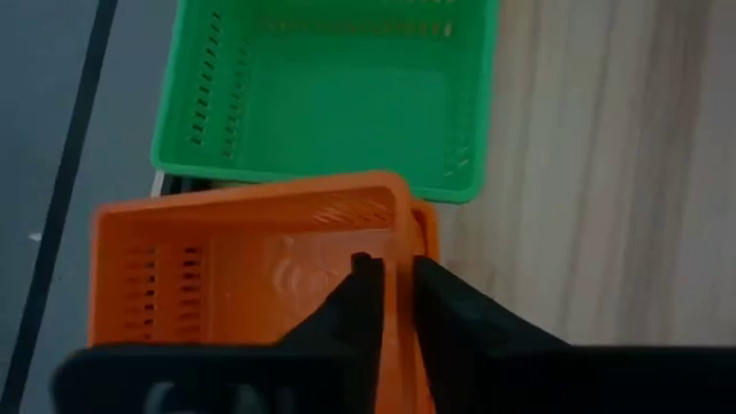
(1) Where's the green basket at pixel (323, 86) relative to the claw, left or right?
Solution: left
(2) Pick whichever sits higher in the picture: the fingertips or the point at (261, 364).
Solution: the fingertips
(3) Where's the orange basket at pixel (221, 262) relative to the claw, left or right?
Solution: left
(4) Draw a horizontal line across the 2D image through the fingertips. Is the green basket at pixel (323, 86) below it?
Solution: no
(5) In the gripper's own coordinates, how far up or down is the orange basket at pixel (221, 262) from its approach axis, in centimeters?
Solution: 2.2 down
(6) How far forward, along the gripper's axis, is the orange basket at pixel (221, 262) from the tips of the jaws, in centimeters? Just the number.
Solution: 4.9
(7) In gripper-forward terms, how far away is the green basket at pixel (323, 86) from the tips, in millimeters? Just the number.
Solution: 138
